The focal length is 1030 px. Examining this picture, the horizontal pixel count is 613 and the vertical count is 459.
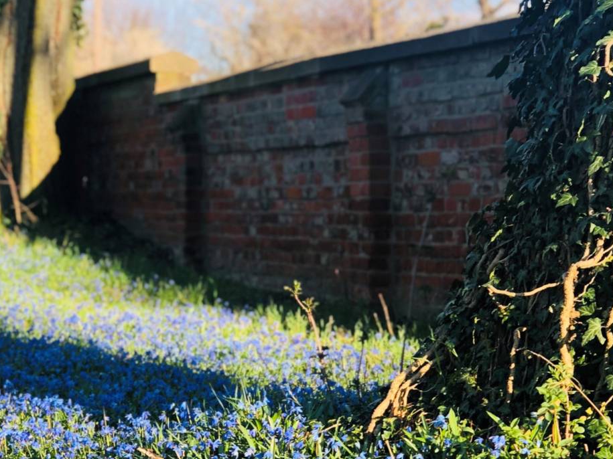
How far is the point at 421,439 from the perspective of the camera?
11.0 ft

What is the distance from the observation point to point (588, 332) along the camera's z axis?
10.4ft

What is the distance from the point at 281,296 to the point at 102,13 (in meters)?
28.6

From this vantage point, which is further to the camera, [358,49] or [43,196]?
[43,196]

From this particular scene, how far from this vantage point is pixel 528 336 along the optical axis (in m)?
3.46

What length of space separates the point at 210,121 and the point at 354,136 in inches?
103

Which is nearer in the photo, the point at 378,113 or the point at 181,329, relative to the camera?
the point at 181,329

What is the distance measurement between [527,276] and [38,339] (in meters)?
3.58

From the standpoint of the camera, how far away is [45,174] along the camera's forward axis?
12396 millimetres

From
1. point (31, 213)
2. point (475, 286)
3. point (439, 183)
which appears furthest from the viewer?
point (31, 213)

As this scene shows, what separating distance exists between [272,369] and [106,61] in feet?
124

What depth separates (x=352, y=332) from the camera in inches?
275

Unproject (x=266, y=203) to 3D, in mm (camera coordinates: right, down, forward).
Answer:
(-365, -232, 9430)

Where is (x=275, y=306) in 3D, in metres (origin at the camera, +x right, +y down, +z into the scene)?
(-0.24, 0.59, 7.90)

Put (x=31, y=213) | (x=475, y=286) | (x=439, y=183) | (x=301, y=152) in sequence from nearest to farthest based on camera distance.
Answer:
(x=475, y=286) → (x=439, y=183) → (x=301, y=152) → (x=31, y=213)

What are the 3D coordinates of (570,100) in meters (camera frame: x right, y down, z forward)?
(0.87, -0.42, 3.44)

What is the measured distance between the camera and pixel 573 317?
3.27 m

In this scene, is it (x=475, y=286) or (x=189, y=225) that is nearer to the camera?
(x=475, y=286)

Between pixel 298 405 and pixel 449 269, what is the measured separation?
136 inches

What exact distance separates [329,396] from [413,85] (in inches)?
157

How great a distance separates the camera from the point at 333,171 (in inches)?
336

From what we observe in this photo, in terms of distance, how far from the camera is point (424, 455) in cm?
338

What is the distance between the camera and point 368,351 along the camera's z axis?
5855mm
